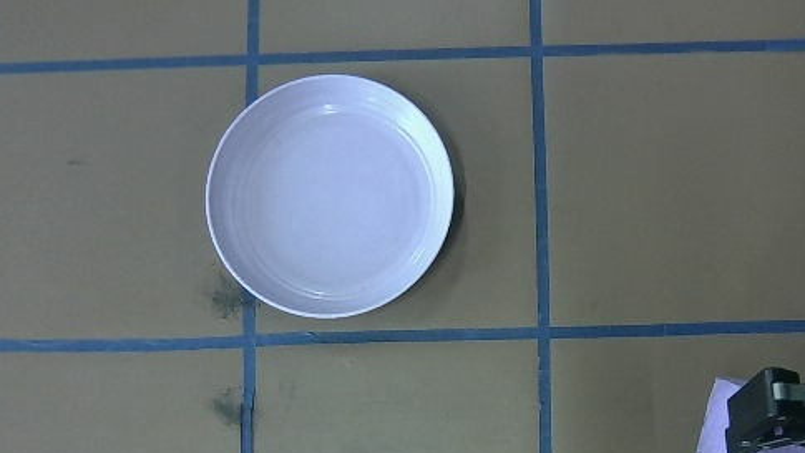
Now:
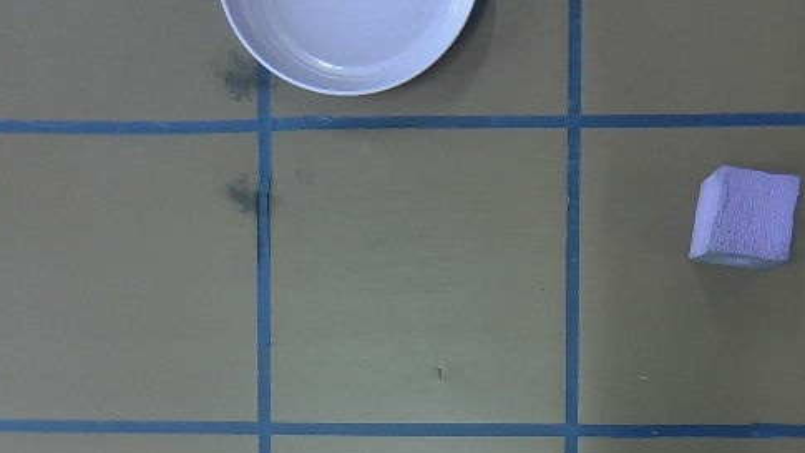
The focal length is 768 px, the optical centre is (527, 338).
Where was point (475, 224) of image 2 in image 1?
[451, 433]
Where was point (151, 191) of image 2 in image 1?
[139, 406]
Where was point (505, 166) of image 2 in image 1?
[479, 377]
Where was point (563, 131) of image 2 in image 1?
[534, 342]
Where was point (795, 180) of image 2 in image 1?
hidden
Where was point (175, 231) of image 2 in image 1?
[160, 444]
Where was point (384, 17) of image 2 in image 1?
[363, 240]
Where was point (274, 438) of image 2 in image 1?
out of view
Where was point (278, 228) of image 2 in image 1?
[261, 439]
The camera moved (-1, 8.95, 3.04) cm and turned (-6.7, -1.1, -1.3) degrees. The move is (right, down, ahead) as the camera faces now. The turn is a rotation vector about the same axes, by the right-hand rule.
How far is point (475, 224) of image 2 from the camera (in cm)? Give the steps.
Same point in image 1: (451, 433)
Lens distortion: small
Corrected for the turn = (451, 433) rotated by (6.7, 1.1, 1.3) degrees = (465, 341)
Parallax in y = 341 - 224 = 117 px
Pixels from centre = 341 - 338 = 3 px
Depth = (focal length × move down - pixels from centre × move ahead) / parallax = (768 × 8.95 - 3 × 3.04) / 117 = (6873.6 - 9.12) / 117 = 6864.48 / 117 = 58.7 cm
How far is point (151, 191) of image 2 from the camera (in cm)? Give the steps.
Same point in image 1: (139, 406)
Lens distortion: small
Corrected for the turn = (139, 406) rotated by (6.7, 1.1, 1.3) degrees = (158, 307)
Parallax in y = 307 - 191 = 116 px
Pixels from centre = 307 - 338 = -31 px
Depth = (focal length × move down - pixels from centre × move ahead) / parallax = (768 × 8.95 - (-31) × 3.04) / 116 = (6873.6 - (-94.24)) / 116 = 6967.84 / 116 = 60.1 cm
